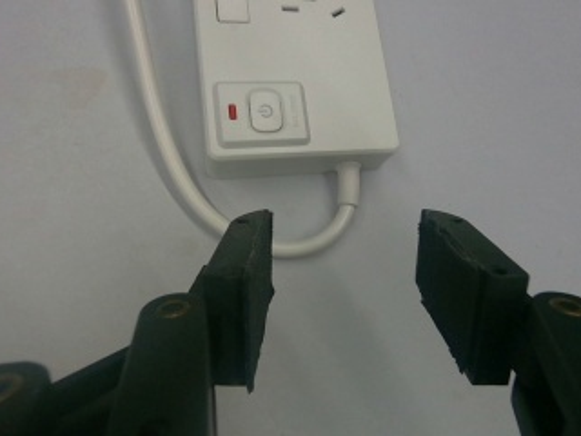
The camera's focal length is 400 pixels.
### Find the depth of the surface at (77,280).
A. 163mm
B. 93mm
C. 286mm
A. 163mm

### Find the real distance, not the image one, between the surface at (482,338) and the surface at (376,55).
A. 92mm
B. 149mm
B. 149mm

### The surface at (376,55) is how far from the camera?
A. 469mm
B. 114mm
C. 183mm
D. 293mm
C. 183mm

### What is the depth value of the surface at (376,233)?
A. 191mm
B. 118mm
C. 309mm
A. 191mm

